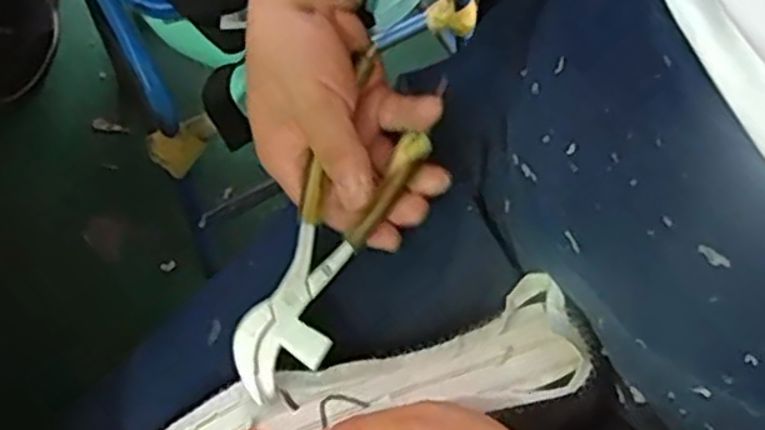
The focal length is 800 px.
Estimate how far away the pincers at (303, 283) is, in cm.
42.5
